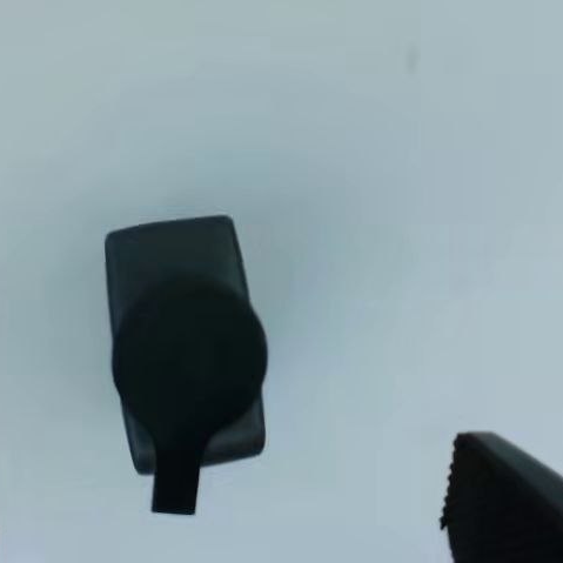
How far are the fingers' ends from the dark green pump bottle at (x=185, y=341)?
3 centimeters in a straight line.
